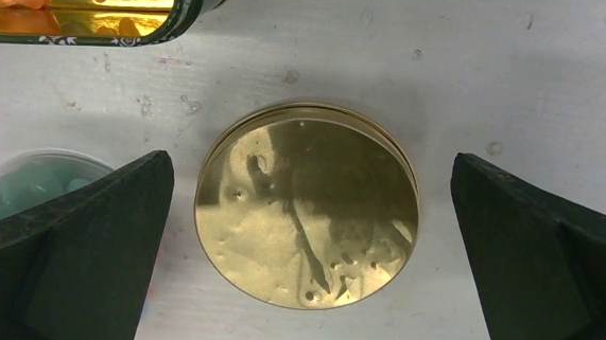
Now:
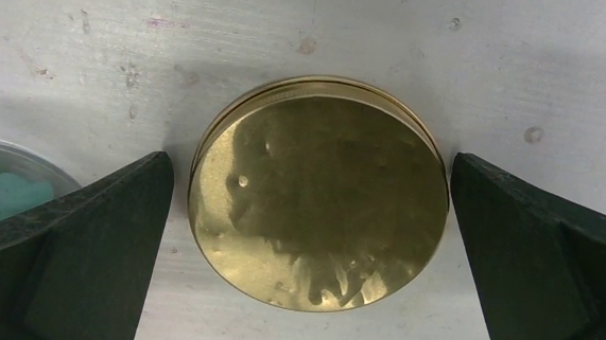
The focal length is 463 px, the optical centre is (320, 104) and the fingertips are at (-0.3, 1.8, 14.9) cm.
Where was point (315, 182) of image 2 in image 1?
[301, 193]
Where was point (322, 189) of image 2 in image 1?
[307, 199]
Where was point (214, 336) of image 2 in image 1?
[223, 335]
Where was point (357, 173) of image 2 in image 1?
[339, 185]
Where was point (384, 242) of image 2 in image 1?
[366, 246]
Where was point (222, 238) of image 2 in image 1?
[224, 244]
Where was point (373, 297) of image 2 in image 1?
[357, 296]
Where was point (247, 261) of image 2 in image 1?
[247, 263]
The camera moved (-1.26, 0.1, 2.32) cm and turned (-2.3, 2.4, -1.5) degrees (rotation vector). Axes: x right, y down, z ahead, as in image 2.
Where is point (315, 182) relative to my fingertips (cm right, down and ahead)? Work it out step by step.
Match in image 1: (301, 193)
Lens distortion: small
With the camera's turn undone = (301, 193) rotated by (2.3, -2.4, 1.5) degrees = (280, 173)
Parallax in x = 280 − 315 = -35 px
Pixels from centre = 280 − 320 = -40 px
Depth = (focal length × move right − pixels from centre × move ahead) / parallax = (463 × (-1.26) − (-40) × 2.32) / (-35) = (-583.38 − (-92.8)) / (-35) = -490.58 / (-35) = 14.0 cm
Right of the camera = (x − centre x) × depth / focal length = (315 − 320) × 14.0 / 463 = -0.2 cm
Down from the camera = (y − centre y) × depth / focal length = (182 − 104) × 14.0 / 463 = 2.4 cm
Offset = (right, down, depth) − fingertips = (-0.2, 2.4, 14.0) − (-0.3, 1.8, 14.9) = (0.1, 0.6, -0.9) cm
Between the fingers? yes
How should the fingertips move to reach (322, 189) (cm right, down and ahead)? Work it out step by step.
Match in image 1: (307, 199)
Lens distortion: small
With the camera's turn undone = (307, 199) rotated by (2.3, -2.4, 1.5) degrees = (285, 179)
Parallax in x = 285 − 322 = -37 px
Pixels from centre = 285 − 320 = -35 px
Depth = (focal length × move right − pixels from centre × move ahead) / parallax = (463 × (-1.26) − (-35) × 2.32) / (-37) = (-583.38 − (-81.2)) / (-37) = -502.18 / (-37) = 13.6 cm
Right of the camera = (x − centre x) × depth / focal length = (322 − 320) × 13.6 / 463 = 0.1 cm
Down from the camera = (y − centre y) × depth / focal length = (189 − 104) × 13.6 / 463 = 2.5 cm
Offset = (right, down, depth) − fingertips = (0.1, 2.5, 13.6) − (-0.3, 1.8, 14.9) = (0.4, 0.7, -1.3) cm
Between the fingers? yes
